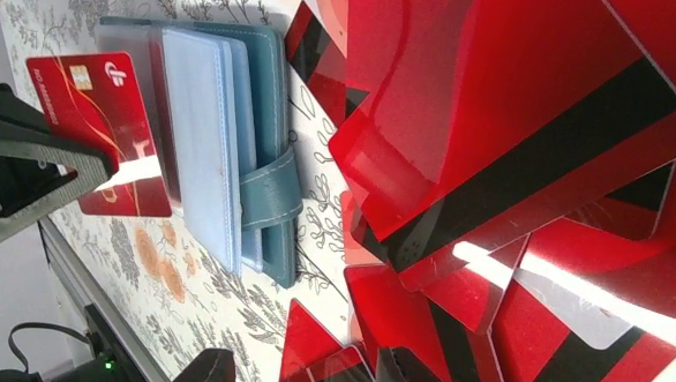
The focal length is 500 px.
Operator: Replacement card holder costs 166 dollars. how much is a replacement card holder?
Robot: 166 dollars
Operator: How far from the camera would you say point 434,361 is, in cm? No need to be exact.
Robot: 15 cm
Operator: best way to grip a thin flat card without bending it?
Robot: Lightly, by its edges
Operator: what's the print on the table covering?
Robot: Plant and flower drawings
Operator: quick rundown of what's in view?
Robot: Red cards, some with black stripes, a blue card holder with a strap, a patterned tablecloth and black gripper parts.
